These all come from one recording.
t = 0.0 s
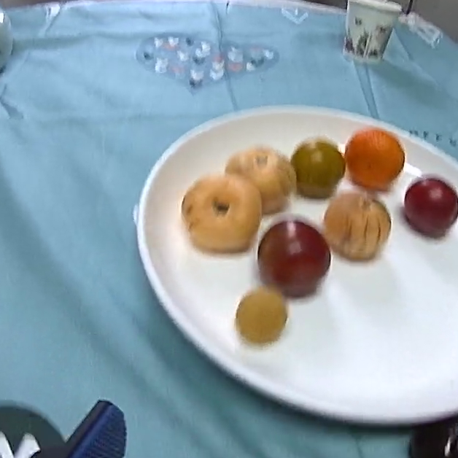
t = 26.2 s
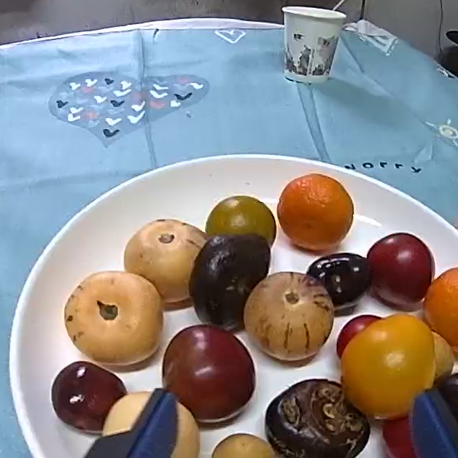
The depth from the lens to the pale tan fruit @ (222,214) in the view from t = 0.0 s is 0.247 m.
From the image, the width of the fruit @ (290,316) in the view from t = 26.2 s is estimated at 0.040 m.
